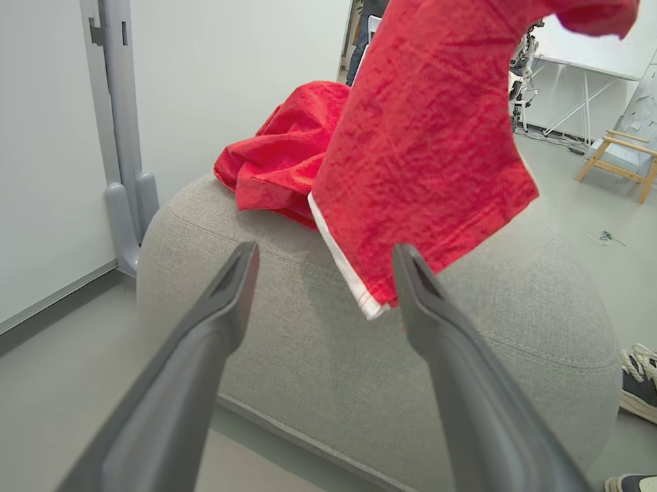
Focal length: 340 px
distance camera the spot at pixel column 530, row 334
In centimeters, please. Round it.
30 centimeters
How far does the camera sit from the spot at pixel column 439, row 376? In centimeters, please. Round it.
8 centimeters
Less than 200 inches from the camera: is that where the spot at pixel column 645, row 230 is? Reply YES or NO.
YES
